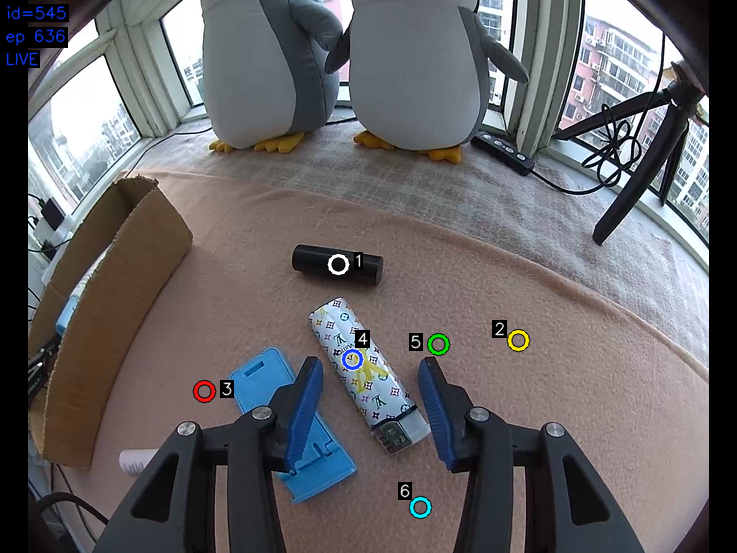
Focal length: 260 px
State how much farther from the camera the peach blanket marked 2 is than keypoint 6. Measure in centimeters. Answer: around 3.5 cm
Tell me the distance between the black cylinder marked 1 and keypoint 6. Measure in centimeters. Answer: around 13.4 cm
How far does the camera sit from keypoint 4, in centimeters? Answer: around 12.0 cm
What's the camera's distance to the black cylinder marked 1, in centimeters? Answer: around 14.3 cm
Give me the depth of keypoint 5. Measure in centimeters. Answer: around 13.1 cm
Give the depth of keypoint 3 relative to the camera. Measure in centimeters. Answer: around 12.5 cm
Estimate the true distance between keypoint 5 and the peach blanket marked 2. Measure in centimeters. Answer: around 4.7 cm
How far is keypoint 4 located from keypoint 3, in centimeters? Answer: around 9.4 cm
